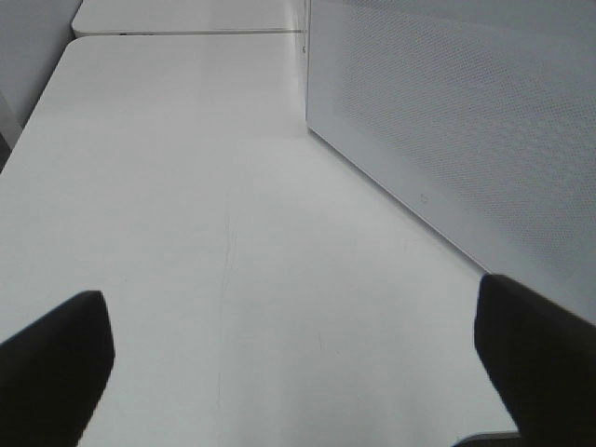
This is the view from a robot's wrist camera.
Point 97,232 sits 46.2 cm from the camera.
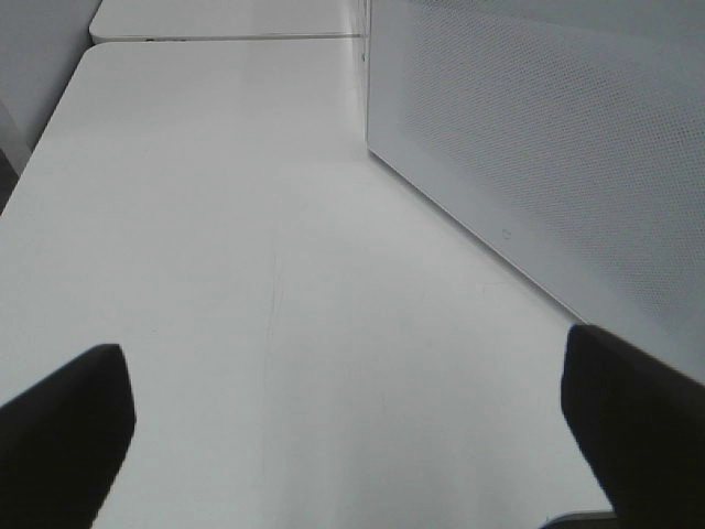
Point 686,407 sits 8.4 cm from the camera.
